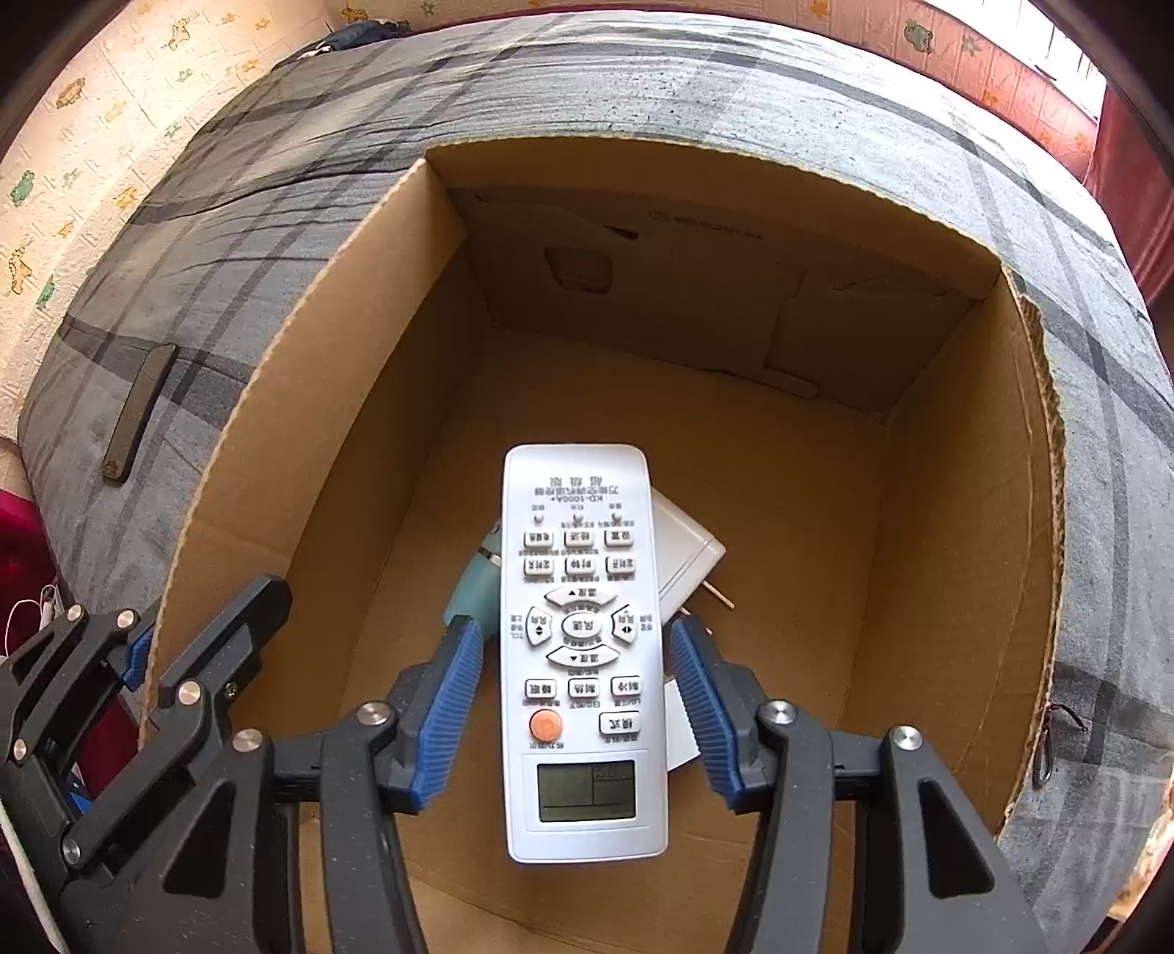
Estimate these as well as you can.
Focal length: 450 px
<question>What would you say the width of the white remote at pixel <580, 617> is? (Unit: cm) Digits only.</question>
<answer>4.2</answer>
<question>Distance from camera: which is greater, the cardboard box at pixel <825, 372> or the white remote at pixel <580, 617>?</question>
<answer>cardboard box</answer>
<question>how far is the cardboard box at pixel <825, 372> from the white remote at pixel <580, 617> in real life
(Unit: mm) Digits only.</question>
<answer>153</answer>
